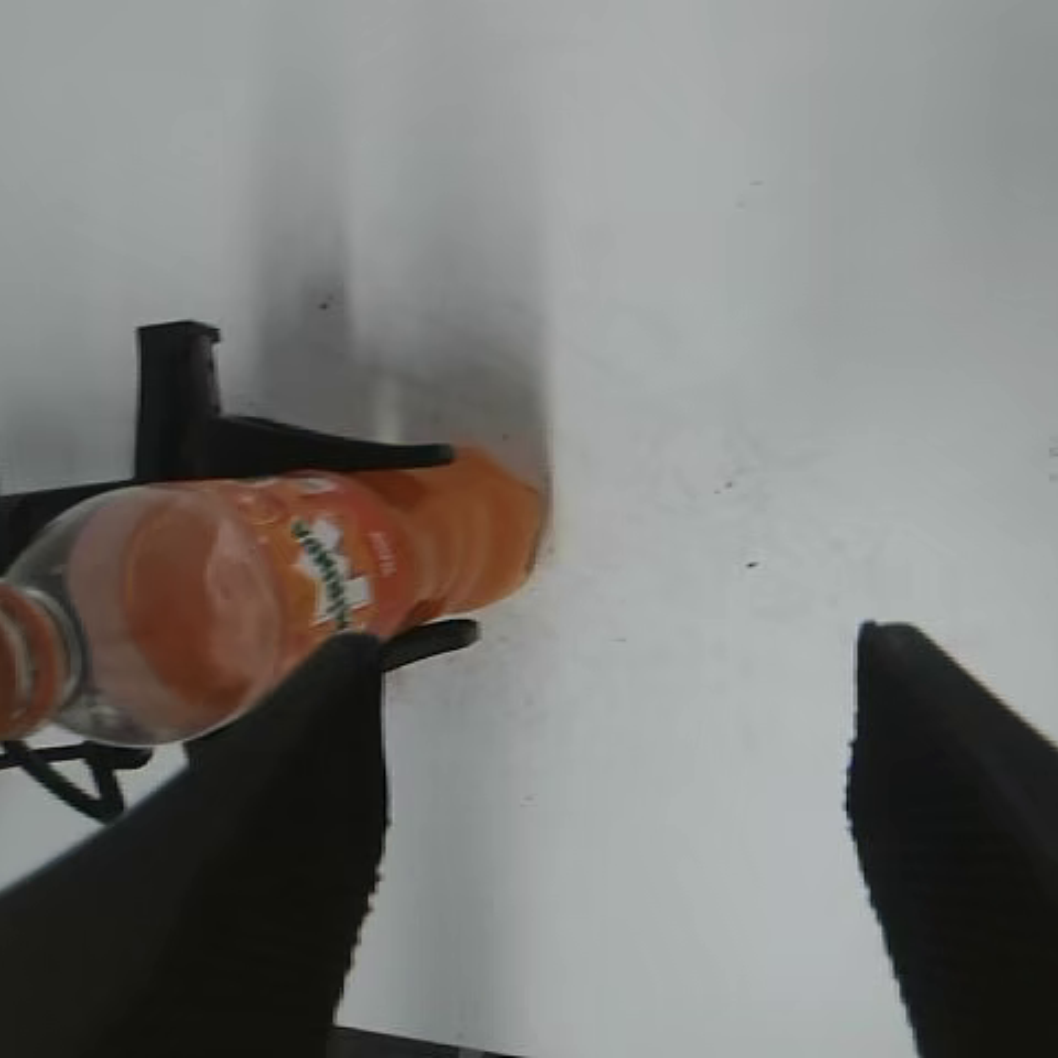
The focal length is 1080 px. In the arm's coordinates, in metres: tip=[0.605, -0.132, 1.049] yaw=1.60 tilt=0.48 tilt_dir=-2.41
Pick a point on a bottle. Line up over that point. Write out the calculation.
Bottle: pixel (164, 605)
Where the gripper would land: (850, 516)
Error right in the picture: about -0.122 m
Error up in the picture: about -0.005 m
Picture right, in the arm's axes = (cos(yaw), sin(yaw)) = (cos(1.60), sin(1.60)) = (-0.029, 1.000)
Picture up, in the arm's axes = (-sin(yaw), cos(yaw)) = (-1.000, -0.029)
Move = error right * picture right + error up * picture up = -0.122 * (-0.029, 1.000) + (-0.005) * (-1.000, -0.029) = (0.009, -0.122) m
Target = tip + move = (0.605, -0.132) + (0.009, -0.122) = (0.614, -0.254) m
Length of the move = sqrt(0.009^2 + (-0.122)^2) = 0.122 m
Lined up already (within 0.02 m)? 0.122 >= 0.02, so no
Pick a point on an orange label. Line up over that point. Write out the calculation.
Orange label: pixel (333, 545)
Where the gripper would land: (850, 516)
Error right in the picture: about -0.111 m
Error up in the picture: about 0.002 m
Picture right, in the arm's axes = (cos(yaw), sin(yaw)) = (cos(1.60), sin(1.60)) = (-0.029, 1.000)
Picture up, in the arm's axes = (-sin(yaw), cos(yaw)) = (-1.000, -0.029)
Move = error right * picture right + error up * picture up = -0.111 * (-0.029, 1.000) + 0.002 * (-1.000, -0.029) = (0.001, -0.111) m
Target = tip + move = (0.605, -0.132) + (0.001, -0.111) = (0.606, -0.243) m
Length of the move = sqrt(0.001^2 + (-0.111)^2) = 0.111 m
Lined up already (within 0.02 m)? 0.111 >= 0.02, so no
